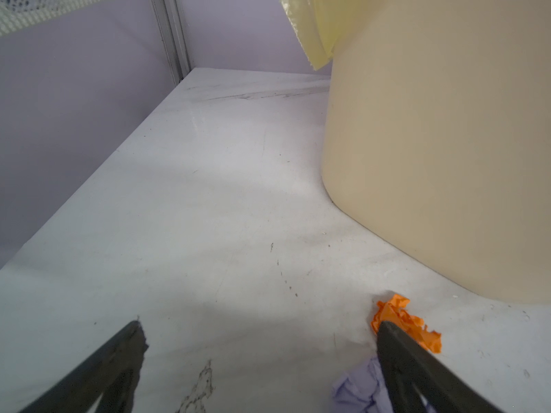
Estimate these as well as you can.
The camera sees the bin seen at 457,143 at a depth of 10.7cm.
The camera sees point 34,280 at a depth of 16.9cm.
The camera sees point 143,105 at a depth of 35.6cm.
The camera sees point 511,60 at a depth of 8.3cm.
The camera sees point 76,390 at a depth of 6.1cm.
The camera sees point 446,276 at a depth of 16.5cm.
